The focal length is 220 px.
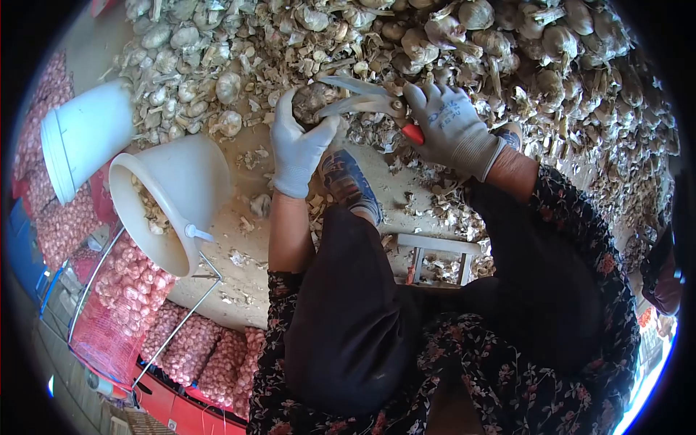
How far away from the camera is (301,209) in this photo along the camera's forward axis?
306 mm

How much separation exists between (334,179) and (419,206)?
0.711 feet

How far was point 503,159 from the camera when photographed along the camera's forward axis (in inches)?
8.03

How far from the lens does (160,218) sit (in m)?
0.367

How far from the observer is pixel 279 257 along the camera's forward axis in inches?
12.16

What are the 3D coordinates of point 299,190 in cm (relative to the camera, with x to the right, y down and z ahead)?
(-6.5, -4.7, 29.0)

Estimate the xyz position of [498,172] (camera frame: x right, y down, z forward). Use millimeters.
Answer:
(173, -60, 211)

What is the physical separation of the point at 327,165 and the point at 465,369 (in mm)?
430

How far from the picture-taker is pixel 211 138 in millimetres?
471

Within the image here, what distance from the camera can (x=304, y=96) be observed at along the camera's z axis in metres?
0.241

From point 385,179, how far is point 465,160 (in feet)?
0.910

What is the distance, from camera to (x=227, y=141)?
471mm

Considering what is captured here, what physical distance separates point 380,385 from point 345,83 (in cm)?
31.9

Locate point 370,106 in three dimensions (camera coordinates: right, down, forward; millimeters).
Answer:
(26, -143, 242)

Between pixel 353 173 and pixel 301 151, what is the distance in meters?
0.210

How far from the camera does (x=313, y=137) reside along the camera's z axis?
253mm

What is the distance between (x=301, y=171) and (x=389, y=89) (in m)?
0.233

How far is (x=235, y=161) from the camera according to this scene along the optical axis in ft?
1.663
